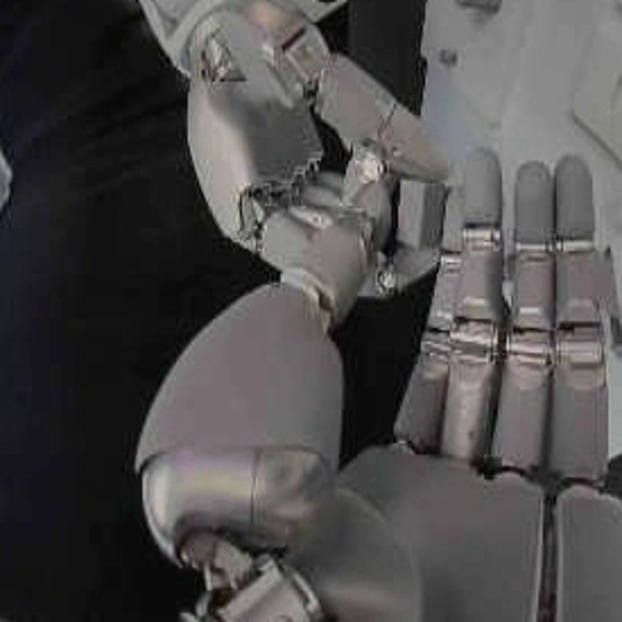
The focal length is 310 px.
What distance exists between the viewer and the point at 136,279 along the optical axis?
2.861ft

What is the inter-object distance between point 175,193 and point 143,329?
0.415m

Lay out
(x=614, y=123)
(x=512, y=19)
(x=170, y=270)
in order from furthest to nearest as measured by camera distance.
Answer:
1. (x=170, y=270)
2. (x=512, y=19)
3. (x=614, y=123)

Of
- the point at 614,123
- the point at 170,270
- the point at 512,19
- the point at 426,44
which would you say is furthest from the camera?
the point at 170,270

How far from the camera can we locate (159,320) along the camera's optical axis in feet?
2.647

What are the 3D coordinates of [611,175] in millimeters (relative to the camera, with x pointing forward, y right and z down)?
(117, 175, -63)

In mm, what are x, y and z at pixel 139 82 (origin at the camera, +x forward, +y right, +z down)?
(1150, -815, -776)

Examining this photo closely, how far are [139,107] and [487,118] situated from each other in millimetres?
1544

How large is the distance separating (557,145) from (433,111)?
0.202 metres

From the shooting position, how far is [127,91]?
116.6 cm

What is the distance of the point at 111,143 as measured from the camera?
119.7cm

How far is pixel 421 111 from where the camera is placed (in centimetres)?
35.5

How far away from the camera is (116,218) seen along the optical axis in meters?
0.994

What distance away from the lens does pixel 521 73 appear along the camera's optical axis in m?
0.168

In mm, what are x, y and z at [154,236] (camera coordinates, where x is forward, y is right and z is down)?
(936, -507, -178)

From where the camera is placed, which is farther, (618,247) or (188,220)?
(188,220)

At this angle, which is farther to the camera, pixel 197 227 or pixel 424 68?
pixel 197 227

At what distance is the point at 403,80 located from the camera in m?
0.395

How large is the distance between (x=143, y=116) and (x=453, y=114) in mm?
1465

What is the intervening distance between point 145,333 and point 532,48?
2.970 feet

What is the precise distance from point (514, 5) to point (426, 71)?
0.192 m

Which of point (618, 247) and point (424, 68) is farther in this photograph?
point (424, 68)

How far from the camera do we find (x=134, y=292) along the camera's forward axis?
2.797 feet
